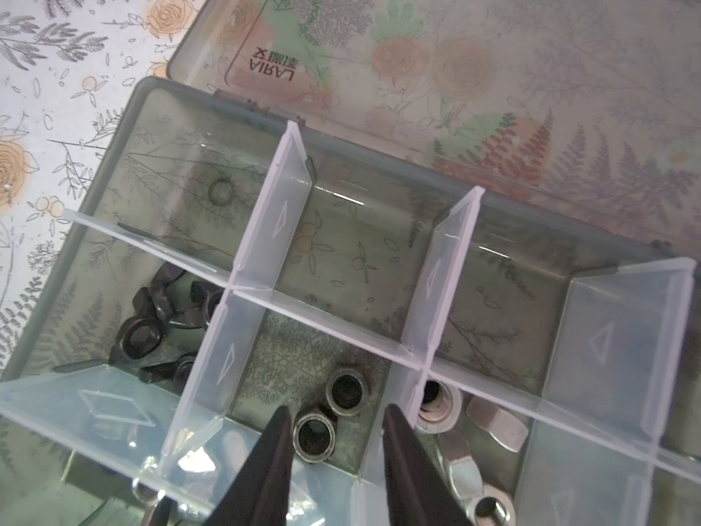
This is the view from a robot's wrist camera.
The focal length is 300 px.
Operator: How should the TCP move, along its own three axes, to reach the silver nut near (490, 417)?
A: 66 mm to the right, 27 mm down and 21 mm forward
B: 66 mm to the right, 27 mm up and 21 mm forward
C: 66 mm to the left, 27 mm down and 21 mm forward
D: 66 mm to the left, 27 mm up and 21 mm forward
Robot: A
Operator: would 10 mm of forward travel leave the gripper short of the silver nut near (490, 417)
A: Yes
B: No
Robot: A
